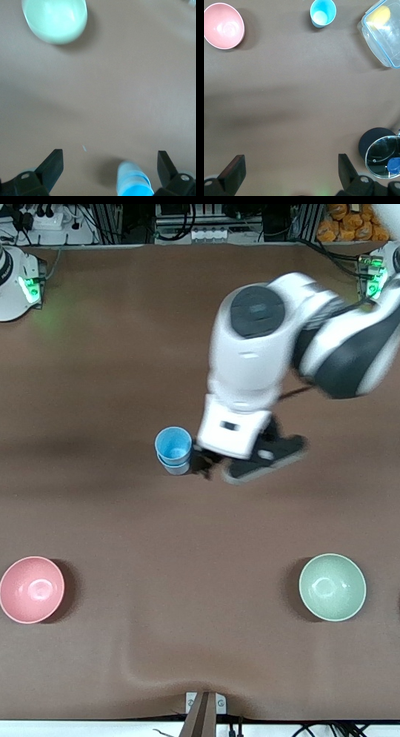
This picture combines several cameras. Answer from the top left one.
**what's the in-plane offset to the stacked blue cups seen at (132, 181) from the tool tip's line**
3.5 centimetres to the right and 12.3 centimetres down

**To aim straight at the pale green bowl seen at (55, 17), how far up or down in the gripper's own frame should the gripper travel?**
24.2 centimetres up

**How far forward along the tool axis does the pale green bowl seen at (55, 17) sit relative to the gripper's fingertips?**
25.6 centimetres

**L/R offset to the pale green bowl seen at (55, 17) from the tips?**
15.3 centimetres to the left

